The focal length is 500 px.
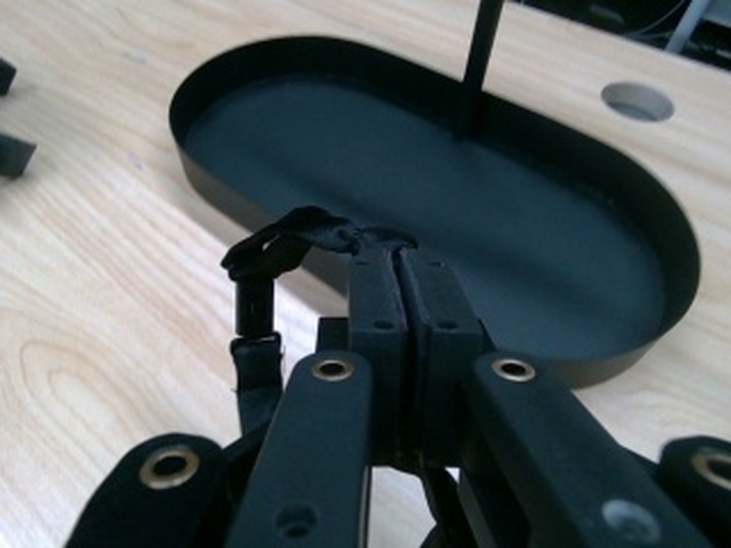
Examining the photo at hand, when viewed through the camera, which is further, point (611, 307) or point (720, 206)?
point (720, 206)

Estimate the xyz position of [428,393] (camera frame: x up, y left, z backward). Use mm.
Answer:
(-19, -10, -79)

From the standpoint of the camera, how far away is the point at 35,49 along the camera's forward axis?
0.372 m

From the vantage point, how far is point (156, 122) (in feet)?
1.053

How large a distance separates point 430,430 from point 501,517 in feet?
0.059

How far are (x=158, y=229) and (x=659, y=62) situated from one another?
1.276 ft

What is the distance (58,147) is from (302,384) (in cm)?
31.1

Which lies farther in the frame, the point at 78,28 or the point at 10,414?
the point at 78,28

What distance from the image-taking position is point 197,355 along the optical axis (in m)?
0.218

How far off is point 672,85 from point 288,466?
0.426 meters

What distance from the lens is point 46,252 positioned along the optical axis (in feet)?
0.820

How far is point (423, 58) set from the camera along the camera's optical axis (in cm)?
38.2

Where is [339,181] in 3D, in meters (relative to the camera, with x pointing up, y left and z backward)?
(0.054, 0.015, -0.288)

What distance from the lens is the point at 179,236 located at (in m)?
0.260

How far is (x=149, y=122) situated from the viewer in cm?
32.1

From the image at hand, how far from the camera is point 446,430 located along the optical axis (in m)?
0.081

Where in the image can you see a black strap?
(284, 252)

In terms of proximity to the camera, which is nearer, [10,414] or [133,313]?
[10,414]
